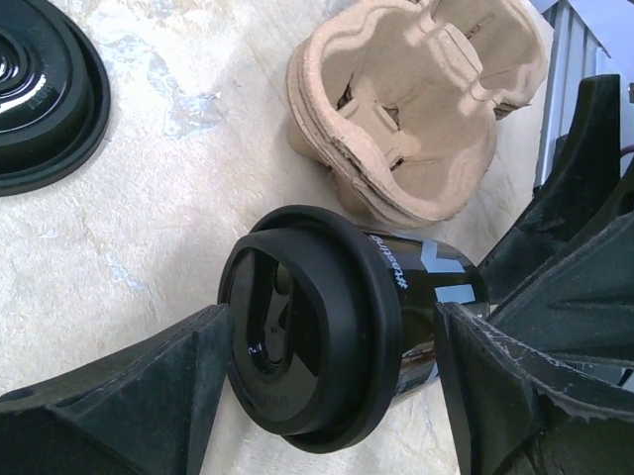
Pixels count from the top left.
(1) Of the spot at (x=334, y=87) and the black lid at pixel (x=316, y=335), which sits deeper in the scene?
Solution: The spot at (x=334, y=87).
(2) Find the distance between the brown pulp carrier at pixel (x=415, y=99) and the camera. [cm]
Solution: Around 23.7 cm.
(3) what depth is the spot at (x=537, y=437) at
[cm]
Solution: Around 7.2 cm.
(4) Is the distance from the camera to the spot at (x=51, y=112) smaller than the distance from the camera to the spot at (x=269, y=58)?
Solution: Yep.
